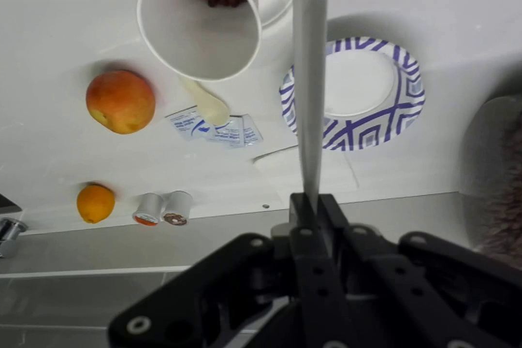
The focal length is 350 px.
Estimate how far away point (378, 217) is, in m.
0.562
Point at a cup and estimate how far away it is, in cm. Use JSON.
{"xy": [201, 41], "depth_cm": 30.4}
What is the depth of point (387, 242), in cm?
12.3
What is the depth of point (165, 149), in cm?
53.7
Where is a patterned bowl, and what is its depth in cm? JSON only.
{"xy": [409, 91], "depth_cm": 37.7}
